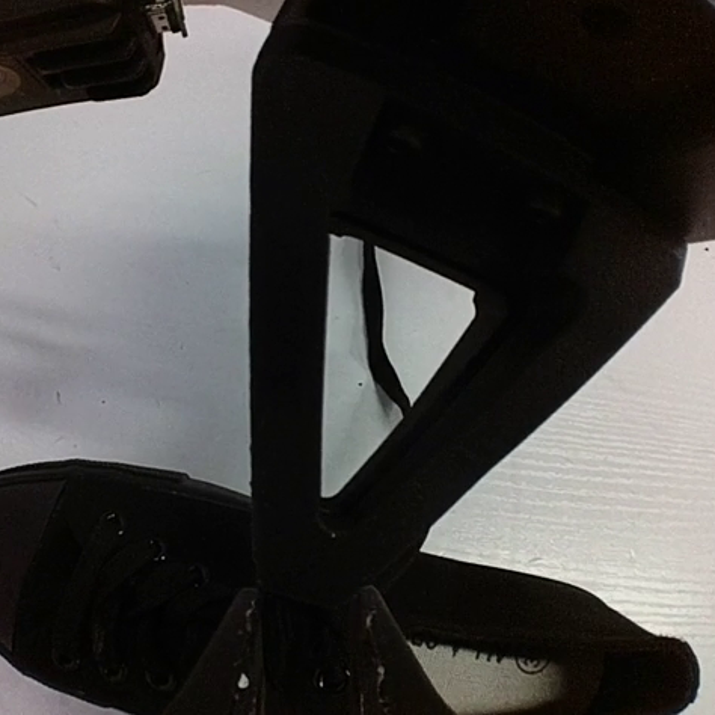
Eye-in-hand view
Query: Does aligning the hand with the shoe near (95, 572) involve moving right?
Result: no
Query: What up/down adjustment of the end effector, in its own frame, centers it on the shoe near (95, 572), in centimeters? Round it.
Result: down: 3 centimeters
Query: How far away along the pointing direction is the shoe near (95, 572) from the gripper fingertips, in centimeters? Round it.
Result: 3 centimeters
